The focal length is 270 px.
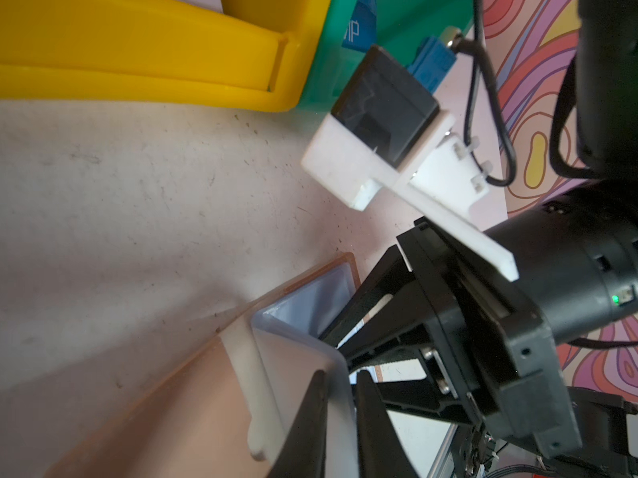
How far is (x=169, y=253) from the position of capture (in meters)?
0.12

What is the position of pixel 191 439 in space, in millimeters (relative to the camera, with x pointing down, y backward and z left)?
(80, -120, 53)

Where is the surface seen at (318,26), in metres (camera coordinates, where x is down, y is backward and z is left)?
(-0.077, -0.103, 0.000)

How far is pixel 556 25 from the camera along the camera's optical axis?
392 millimetres

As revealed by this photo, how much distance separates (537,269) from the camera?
0.339 feet

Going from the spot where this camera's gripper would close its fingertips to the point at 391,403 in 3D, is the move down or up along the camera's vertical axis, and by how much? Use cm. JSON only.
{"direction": "down", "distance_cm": 2.6}

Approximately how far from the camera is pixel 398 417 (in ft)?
0.74

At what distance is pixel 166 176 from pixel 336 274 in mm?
107

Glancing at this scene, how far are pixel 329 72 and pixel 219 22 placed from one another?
0.05 m

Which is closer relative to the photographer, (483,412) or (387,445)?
(387,445)

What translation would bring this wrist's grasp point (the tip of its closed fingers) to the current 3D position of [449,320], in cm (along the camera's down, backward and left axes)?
(-2.0, -0.4, -4.2)

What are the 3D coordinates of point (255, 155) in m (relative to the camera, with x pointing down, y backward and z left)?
(-0.040, -0.140, 0.032)

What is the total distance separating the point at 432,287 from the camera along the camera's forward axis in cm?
11.0

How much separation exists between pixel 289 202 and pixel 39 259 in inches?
3.86

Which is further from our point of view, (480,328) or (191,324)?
(191,324)

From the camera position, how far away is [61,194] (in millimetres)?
95

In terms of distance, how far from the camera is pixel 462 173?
104 millimetres

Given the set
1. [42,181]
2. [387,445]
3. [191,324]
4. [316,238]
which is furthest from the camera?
[316,238]

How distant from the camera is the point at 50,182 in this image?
0.09 m

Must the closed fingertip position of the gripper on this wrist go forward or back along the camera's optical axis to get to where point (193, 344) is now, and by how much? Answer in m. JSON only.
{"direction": "forward", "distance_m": 0.027}

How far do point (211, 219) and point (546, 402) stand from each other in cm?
14.8

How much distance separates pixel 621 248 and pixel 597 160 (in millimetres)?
36

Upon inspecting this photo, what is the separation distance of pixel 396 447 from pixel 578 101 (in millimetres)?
139

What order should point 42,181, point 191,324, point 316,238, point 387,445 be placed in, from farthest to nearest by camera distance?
1. point 316,238
2. point 191,324
3. point 42,181
4. point 387,445

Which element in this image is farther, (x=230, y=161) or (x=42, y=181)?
(x=230, y=161)

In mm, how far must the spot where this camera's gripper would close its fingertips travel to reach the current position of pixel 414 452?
212

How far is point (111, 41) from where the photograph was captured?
0.245 feet
